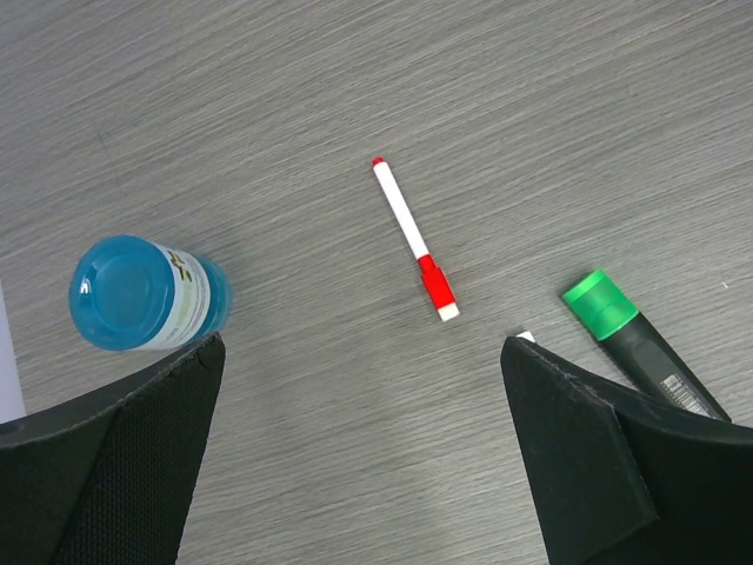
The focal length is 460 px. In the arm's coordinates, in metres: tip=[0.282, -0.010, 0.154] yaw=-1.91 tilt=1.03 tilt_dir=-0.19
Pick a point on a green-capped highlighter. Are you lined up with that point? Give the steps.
Green-capped highlighter: pixel (639, 350)
Spot straight below the gripper: (421, 343)
Offset right in the image ≈ 0.119 m
Offset up in the image ≈ -0.004 m
Image right, in the arm's axes = (cos(yaw), sin(yaw)) = (cos(-1.91), sin(-1.91)) = (-0.333, -0.943)
Image up, in the arm's axes = (-sin(yaw), cos(yaw)) = (0.943, -0.333)
Move = offset right * image right + offset up * image up = 0.119 * (-0.333, -0.943) + (-0.004) * (0.943, -0.333) = (-0.043, -0.111) m
New position = tip + move = (0.282, -0.010) + (-0.043, -0.111) = (0.239, -0.121) m
Distance to move = sqrt((-0.043)^2 + (-0.111)^2) = 0.119 m
Lined up (within 0.02 m)? 0.119 >= 0.02, so no
